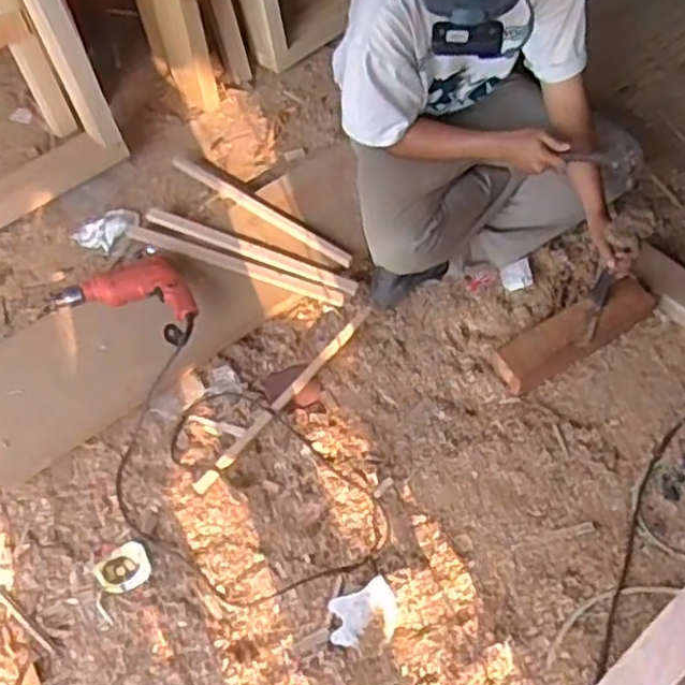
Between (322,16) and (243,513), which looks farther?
(322,16)

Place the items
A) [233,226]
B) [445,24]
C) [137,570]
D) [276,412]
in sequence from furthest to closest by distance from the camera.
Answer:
[233,226], [276,412], [137,570], [445,24]

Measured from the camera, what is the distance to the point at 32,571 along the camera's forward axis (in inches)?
53.60

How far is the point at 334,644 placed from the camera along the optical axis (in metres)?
1.288

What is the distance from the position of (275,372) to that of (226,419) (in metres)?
0.151

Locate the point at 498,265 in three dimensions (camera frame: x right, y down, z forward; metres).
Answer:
(0.341, -0.168, 1.664)

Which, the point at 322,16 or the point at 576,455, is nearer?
the point at 576,455

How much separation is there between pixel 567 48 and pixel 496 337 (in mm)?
582

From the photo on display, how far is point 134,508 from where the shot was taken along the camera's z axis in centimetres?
142.4

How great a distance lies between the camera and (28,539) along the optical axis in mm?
1390

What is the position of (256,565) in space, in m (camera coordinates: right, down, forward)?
(-0.156, 0.403, 1.375)

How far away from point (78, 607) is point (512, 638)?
75.5 centimetres

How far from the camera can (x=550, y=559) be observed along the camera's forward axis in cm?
135.5

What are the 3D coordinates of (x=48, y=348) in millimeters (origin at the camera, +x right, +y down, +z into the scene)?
(-586, 12, 1514)

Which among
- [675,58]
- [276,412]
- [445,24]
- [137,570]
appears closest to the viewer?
[445,24]

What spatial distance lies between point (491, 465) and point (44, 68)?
1279 mm

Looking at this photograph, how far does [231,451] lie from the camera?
1.474 m

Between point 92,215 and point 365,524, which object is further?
point 92,215

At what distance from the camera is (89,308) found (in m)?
1.545

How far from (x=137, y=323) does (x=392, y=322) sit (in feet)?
1.731

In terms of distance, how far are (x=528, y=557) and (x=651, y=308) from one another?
598 millimetres

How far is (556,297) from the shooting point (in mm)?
1660

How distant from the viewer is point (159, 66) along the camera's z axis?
1.992 meters
